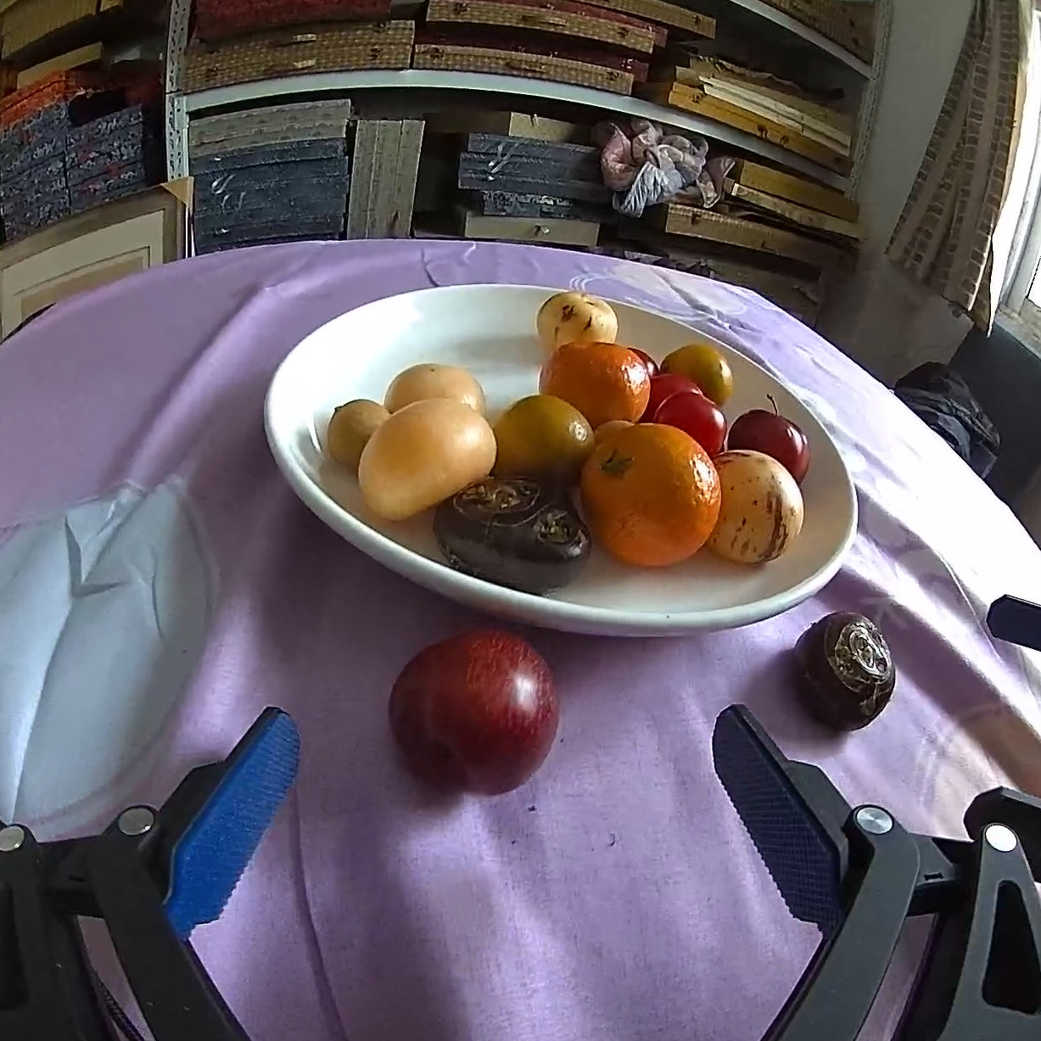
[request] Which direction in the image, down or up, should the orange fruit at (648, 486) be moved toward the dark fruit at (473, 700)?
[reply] Down
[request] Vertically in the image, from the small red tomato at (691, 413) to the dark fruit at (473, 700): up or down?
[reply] Down
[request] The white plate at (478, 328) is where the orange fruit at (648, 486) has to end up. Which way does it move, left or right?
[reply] Left
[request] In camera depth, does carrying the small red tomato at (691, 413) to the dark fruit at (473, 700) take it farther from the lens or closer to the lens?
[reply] Closer
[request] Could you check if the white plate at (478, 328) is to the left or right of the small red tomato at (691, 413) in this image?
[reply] Left
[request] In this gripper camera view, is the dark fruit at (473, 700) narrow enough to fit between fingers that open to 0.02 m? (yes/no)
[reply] No
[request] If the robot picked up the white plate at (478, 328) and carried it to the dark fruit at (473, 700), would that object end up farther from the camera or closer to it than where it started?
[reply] Closer
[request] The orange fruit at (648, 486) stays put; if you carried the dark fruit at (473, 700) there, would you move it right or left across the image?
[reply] Right
